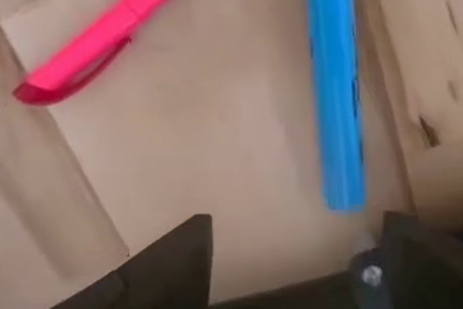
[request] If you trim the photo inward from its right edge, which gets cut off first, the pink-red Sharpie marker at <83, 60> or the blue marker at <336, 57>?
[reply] The blue marker.
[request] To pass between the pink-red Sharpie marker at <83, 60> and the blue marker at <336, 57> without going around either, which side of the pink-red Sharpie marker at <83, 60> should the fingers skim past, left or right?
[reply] Right.
